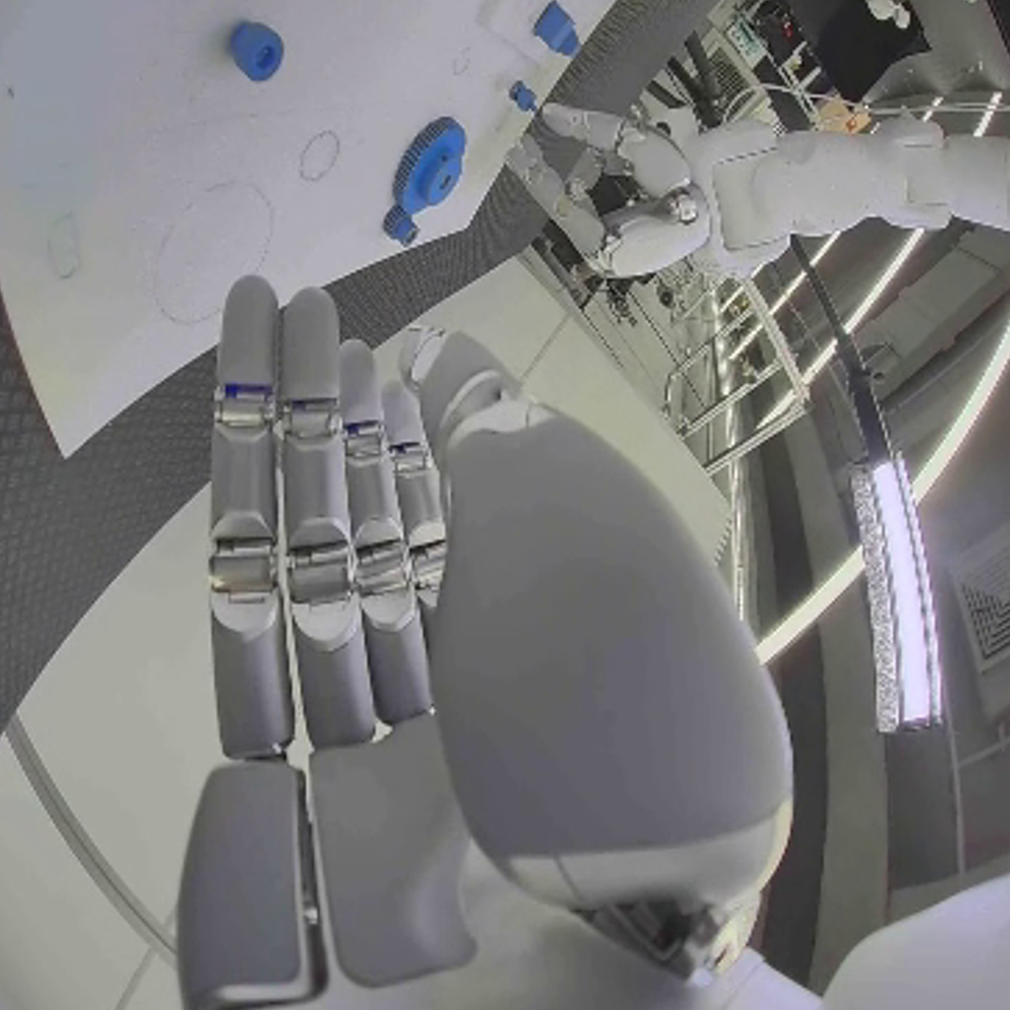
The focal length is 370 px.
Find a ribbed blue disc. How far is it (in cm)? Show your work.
Pixel: (427, 165)
Endpoints: (407, 207), (456, 126)
Apparent span = √((456 - 407)² + (207 - 126)²) = 95 px
Physical span ≈ 5.5 cm
Depth = focal length × physical span / apparent span = 370 × 5.5 / 95 = 21.4 cm
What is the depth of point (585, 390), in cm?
110.6
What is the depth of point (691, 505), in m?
1.22
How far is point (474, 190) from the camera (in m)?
0.33
